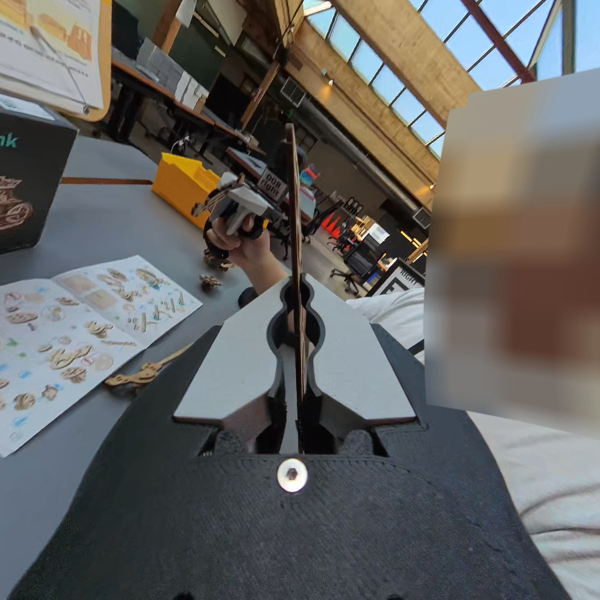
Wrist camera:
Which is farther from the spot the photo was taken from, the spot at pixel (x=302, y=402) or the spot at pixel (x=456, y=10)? the spot at pixel (x=456, y=10)
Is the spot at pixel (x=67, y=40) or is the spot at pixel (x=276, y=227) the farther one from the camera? the spot at pixel (x=276, y=227)
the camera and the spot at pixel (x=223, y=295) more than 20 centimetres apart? yes
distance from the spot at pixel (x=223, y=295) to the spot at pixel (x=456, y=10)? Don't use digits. five hundred ninety-three centimetres
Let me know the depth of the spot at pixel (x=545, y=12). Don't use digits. three hundred fifty-two centimetres
